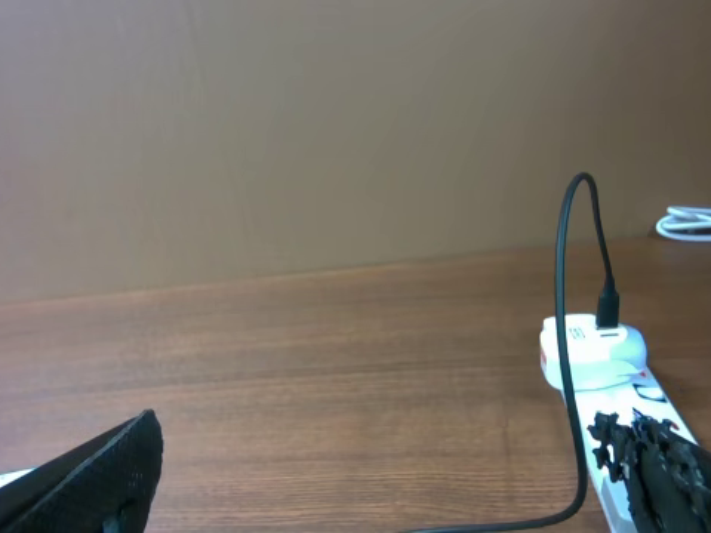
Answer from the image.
**Is point (254, 427) less than 6 inches out from the lens?
Options: Yes | No**
No

**Depth-wise, which is further back, point (639, 293) or point (225, 82)?
Options: point (639, 293) | point (225, 82)**
point (225, 82)

**Depth estimate for point (313, 477), please.
Options: 23 inches | 13 inches | 7 inches | 41 inches**
13 inches

**Estimate the distance from the camera to point (153, 141).
Options: 24 inches | 16 inches | 36 inches**
24 inches

